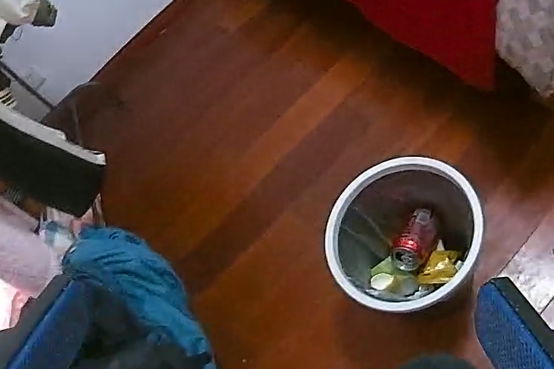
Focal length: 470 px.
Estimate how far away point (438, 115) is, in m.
1.100
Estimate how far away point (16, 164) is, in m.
0.895
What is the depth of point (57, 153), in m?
0.970
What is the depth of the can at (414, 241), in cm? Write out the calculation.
Actual size ≈ 11.3 cm
Endpoints: (397, 268), (433, 214)
Size in pixels = √((433 − 397)² + (268 − 214)²) = 65 px
Depth = focal length × actual size ÷ size in pixels = 470 × 11.3 ÷ 65 = 81.7 cm
